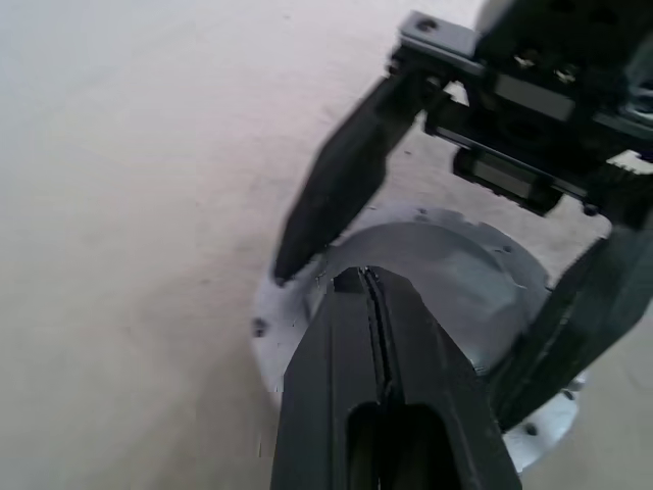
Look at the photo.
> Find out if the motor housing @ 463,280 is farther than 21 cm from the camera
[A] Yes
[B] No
[B] No
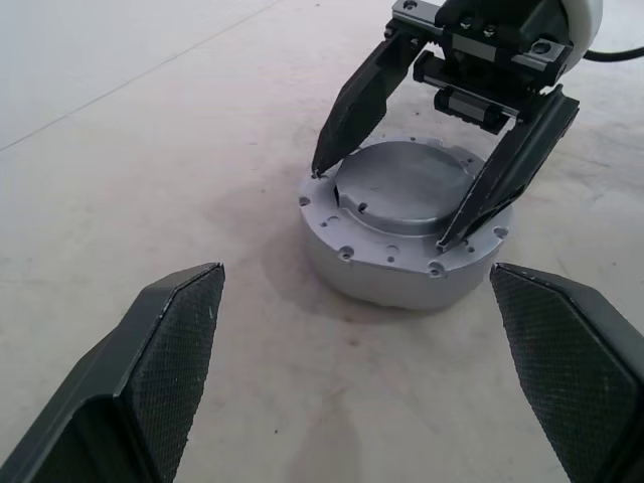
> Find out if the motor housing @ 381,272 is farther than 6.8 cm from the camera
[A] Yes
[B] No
[A] Yes
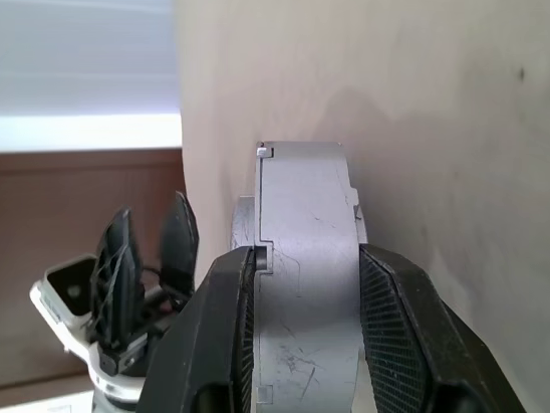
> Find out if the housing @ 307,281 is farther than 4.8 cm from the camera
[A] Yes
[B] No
[A] Yes
